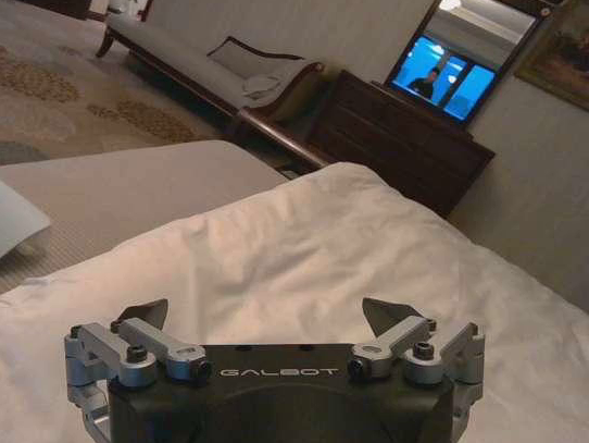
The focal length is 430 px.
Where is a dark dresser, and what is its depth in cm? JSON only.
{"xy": [426, 157], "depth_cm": 286.4}
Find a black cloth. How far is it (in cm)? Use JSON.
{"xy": [421, 86], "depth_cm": 319.0}
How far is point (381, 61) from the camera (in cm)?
327.9
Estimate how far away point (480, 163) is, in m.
2.742
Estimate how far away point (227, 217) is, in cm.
71.6
